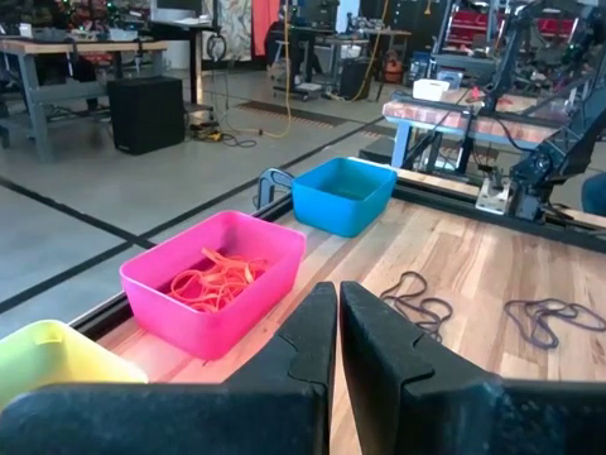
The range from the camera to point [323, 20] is 5.65 metres.
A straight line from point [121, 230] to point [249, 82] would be 4.22 metres long.
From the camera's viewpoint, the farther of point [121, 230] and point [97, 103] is point [97, 103].
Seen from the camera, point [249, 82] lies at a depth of 5.96 metres.
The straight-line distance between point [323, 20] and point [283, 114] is 1.62 metres.
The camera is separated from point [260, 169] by 3.40 metres.
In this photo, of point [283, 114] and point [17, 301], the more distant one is point [283, 114].
